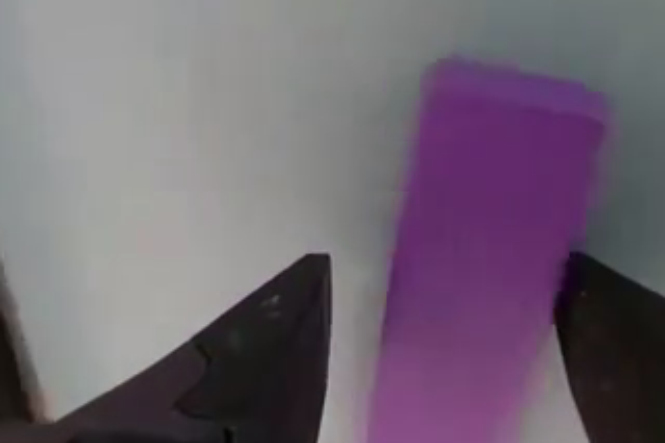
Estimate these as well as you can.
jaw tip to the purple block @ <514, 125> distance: 3.3 cm
